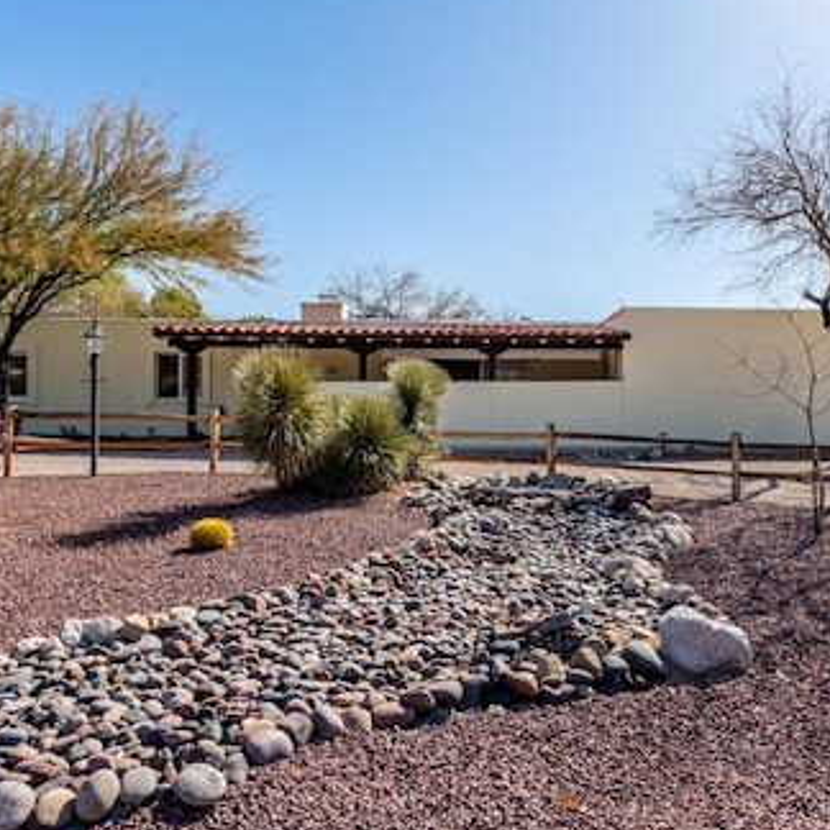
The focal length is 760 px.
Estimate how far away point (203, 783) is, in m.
2.867
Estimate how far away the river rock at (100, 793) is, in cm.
278.8
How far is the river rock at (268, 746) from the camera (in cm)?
321.9
